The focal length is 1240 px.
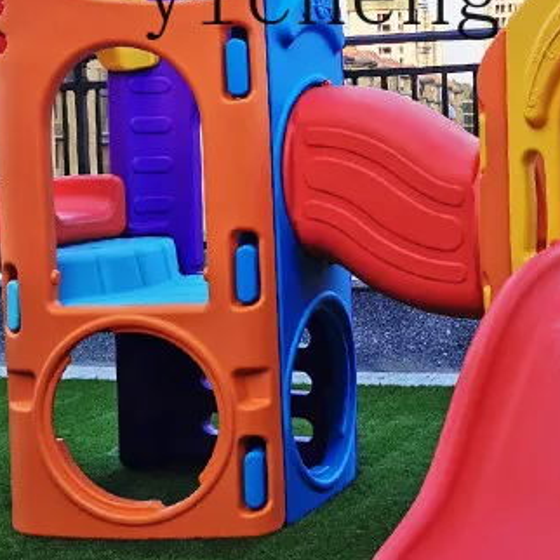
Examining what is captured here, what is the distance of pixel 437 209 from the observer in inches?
159

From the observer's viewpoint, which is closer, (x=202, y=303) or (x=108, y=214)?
(x=202, y=303)

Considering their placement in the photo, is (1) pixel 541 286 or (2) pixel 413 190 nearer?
(1) pixel 541 286

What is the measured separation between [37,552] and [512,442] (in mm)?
1714

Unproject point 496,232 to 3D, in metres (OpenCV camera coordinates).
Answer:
(0.67, -0.15, 3.84)

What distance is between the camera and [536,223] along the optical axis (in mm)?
3702

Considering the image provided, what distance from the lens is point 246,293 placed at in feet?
13.4

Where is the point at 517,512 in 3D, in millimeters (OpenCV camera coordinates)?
(546, 531, 2869)

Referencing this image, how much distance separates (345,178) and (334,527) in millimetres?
1148

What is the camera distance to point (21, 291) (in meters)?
4.24

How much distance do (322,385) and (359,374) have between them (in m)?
1.93

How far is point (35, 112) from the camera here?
13.8 ft

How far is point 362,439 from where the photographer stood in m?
5.37

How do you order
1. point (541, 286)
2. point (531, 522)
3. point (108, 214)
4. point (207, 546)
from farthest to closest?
point (108, 214)
point (207, 546)
point (541, 286)
point (531, 522)

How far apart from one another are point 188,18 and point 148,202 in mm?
1181

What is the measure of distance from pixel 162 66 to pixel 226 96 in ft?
3.22

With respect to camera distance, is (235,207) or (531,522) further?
(235,207)

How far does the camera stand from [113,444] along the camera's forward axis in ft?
18.1

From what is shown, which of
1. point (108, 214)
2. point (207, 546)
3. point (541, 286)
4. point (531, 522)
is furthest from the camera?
point (108, 214)

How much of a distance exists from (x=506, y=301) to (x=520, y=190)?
564 millimetres

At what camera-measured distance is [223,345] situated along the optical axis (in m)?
4.08

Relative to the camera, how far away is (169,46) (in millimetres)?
4075

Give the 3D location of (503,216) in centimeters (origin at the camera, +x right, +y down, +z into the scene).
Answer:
(69, -20, 382)
